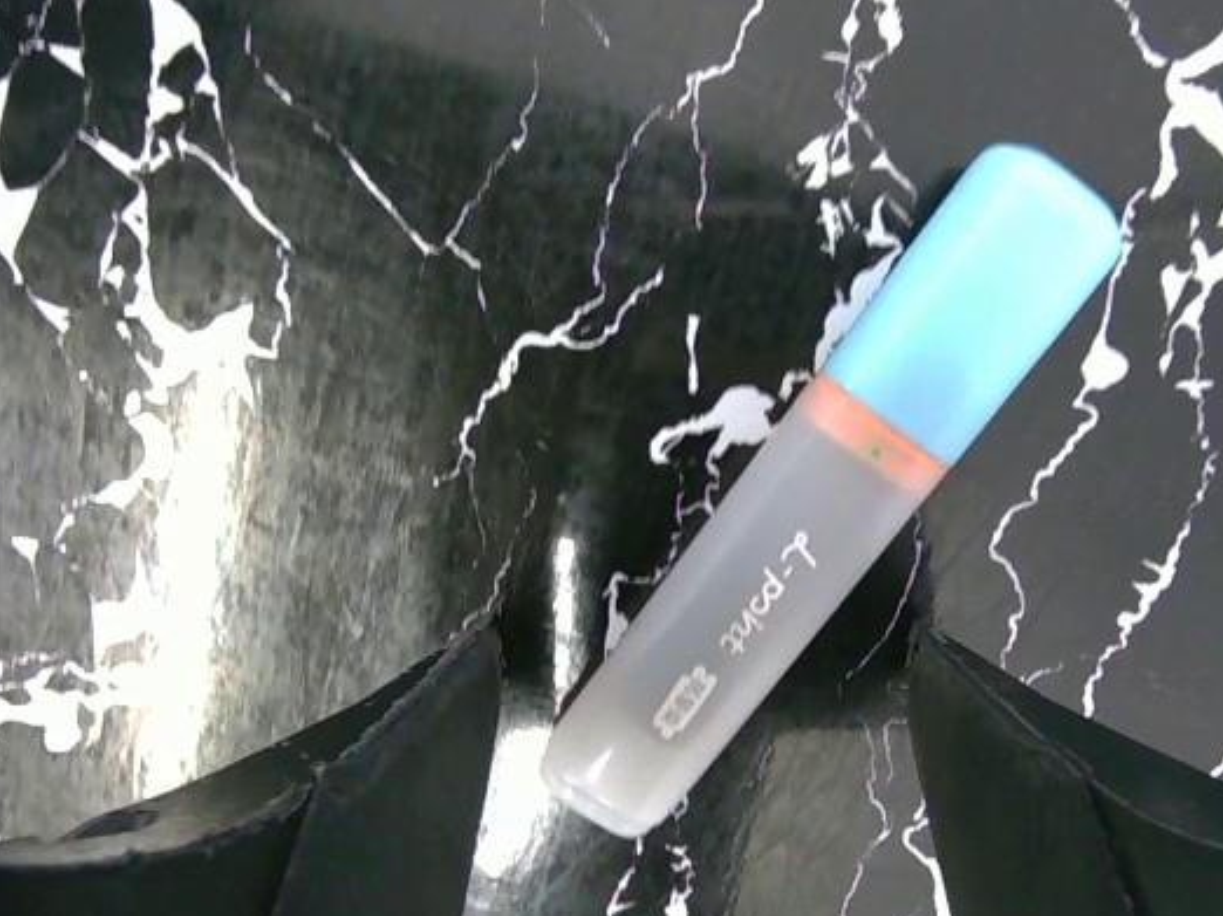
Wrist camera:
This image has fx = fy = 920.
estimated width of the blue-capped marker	2.3 centimetres
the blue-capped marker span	11.9 centimetres
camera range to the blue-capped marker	12.4 centimetres
